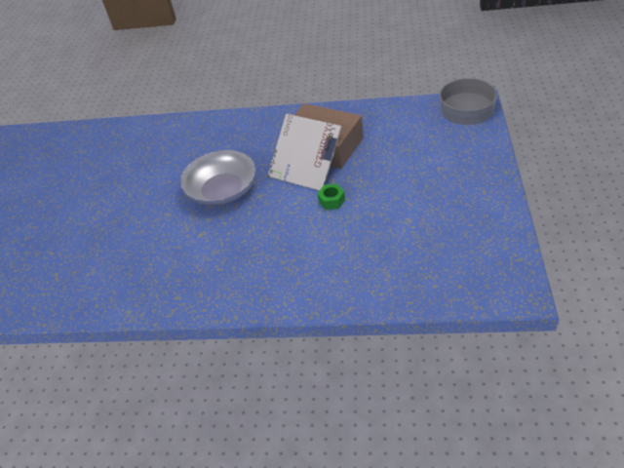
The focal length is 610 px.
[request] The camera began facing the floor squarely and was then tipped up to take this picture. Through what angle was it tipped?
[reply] Approx. 44°.
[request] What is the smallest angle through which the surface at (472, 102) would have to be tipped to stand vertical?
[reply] Approx. 90°.
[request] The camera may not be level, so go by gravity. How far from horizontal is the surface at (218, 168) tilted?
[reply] Approx. 28°.
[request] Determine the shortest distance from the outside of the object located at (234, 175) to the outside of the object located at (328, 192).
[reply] Approx. 4.4 inches.
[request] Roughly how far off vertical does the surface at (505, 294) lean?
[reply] Approx. 90°.
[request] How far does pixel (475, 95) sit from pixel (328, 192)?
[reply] Approx. 14.5 inches.
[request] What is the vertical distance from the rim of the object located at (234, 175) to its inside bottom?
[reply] Approx. 1.1 inches.
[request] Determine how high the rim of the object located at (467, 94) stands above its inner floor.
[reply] Approx. 1.1 inches.
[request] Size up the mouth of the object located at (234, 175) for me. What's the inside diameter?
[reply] Approx. 5.0 inches.
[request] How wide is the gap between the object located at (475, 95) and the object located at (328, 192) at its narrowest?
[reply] Approx. 10.3 inches.
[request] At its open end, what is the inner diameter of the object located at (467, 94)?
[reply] Approx. 3.8 inches.
